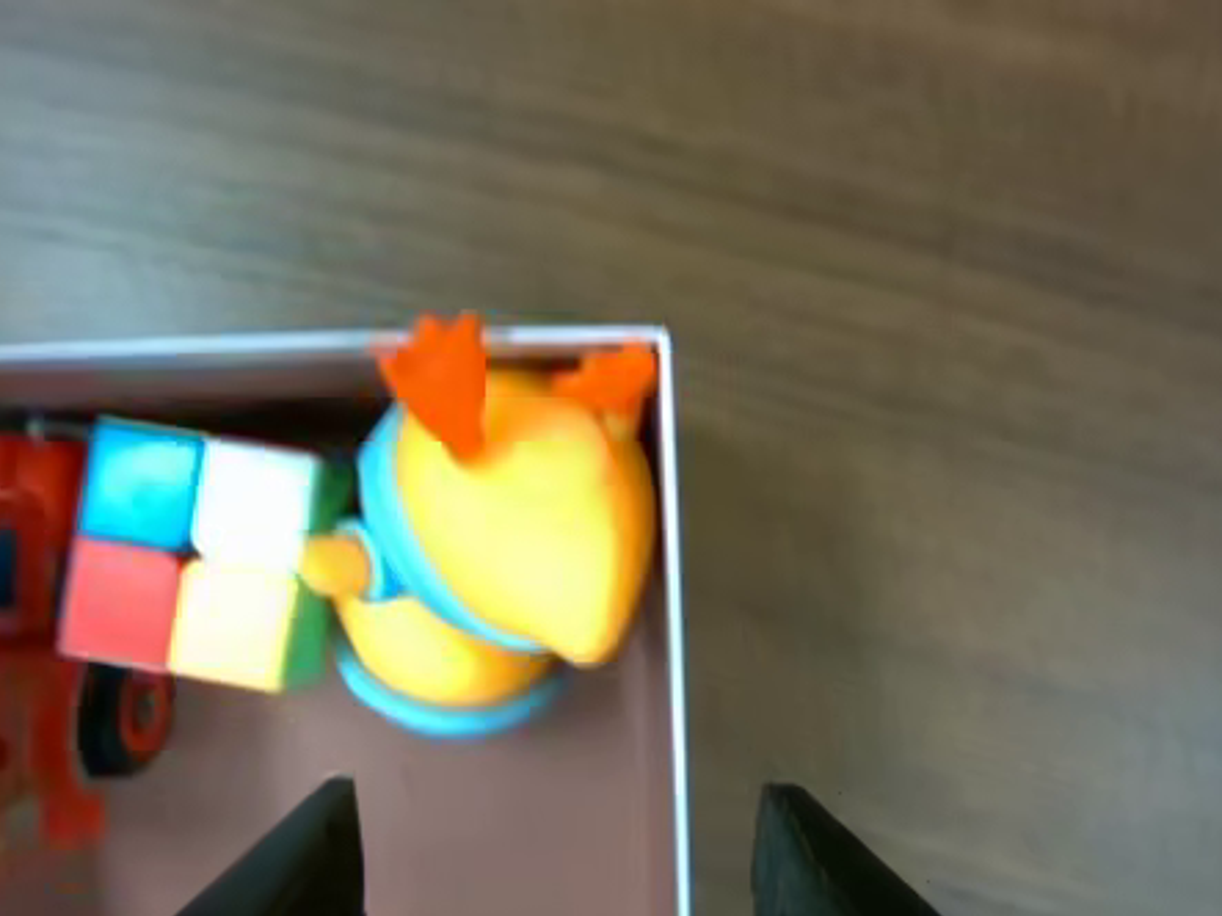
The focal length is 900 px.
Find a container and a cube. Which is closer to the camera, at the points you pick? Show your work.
Container: at (528, 831), depth: about 22.9 cm
Cube: at (122, 583), depth: about 18.3 cm
Comparison: 18.3 < 22.9
Answer: cube
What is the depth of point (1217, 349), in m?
0.23
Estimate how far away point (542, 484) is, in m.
0.14
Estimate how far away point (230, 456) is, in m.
0.18
